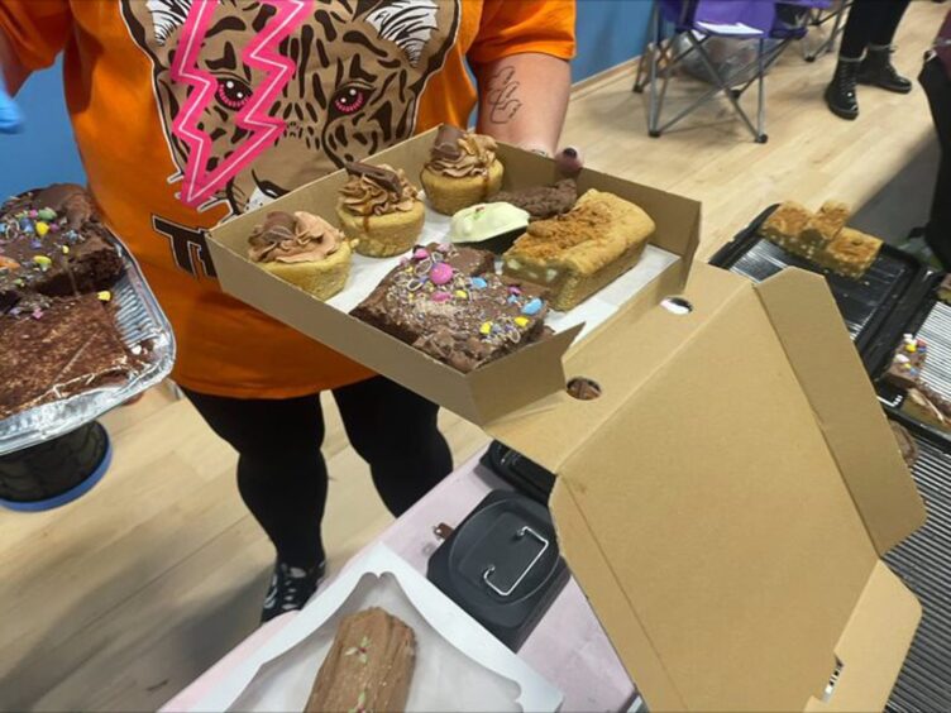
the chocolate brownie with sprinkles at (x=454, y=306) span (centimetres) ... 11.3
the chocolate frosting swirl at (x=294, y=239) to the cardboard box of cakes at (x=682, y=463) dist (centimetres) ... 31.2
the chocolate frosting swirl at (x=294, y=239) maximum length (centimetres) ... 6.3
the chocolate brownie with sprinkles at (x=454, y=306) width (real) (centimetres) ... 7.5
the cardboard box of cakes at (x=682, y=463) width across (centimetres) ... 20.6
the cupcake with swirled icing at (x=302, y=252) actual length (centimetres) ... 7.1
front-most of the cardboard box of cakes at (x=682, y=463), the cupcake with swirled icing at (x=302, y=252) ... cardboard box of cakes
